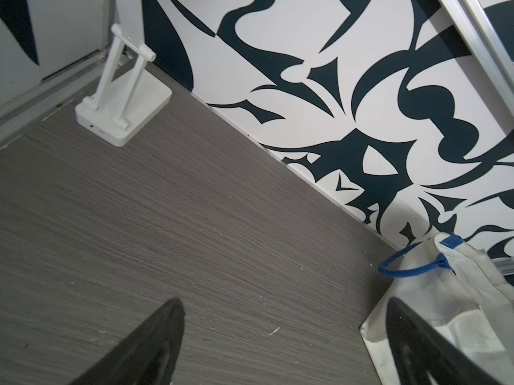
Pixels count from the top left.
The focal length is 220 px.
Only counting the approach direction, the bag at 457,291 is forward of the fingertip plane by 7.7 in.
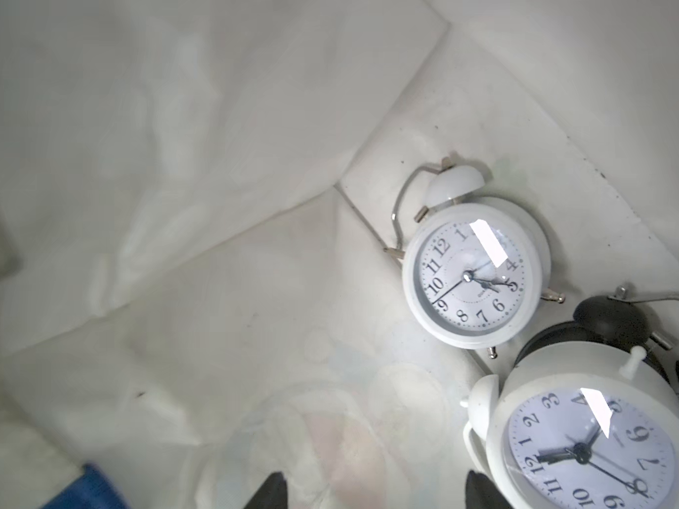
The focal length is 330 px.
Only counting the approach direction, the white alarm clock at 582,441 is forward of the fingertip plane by 2.3 in.
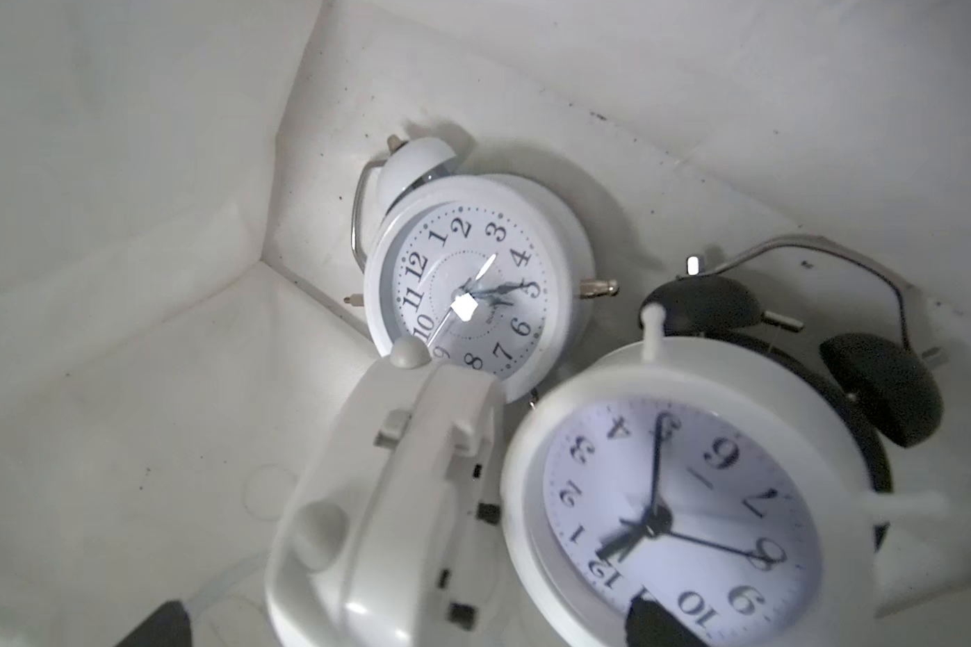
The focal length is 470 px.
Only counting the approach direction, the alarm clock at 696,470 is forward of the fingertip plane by 1.4 in.
